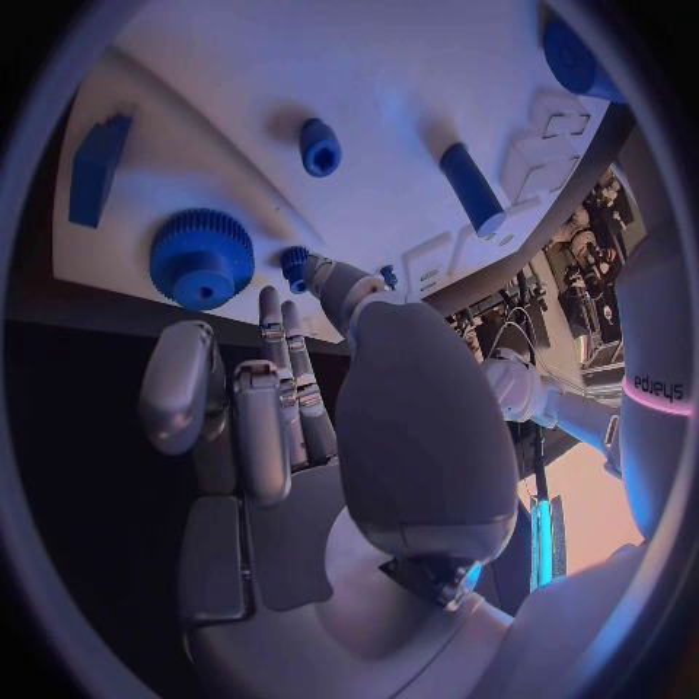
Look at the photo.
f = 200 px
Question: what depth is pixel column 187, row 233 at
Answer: 6.7 centimetres

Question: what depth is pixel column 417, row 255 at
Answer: 17.8 centimetres

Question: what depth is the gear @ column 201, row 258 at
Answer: 7.8 centimetres

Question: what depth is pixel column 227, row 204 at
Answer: 7.5 centimetres

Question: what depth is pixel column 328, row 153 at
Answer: 5.2 centimetres

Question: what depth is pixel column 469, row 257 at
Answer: 21.3 centimetres

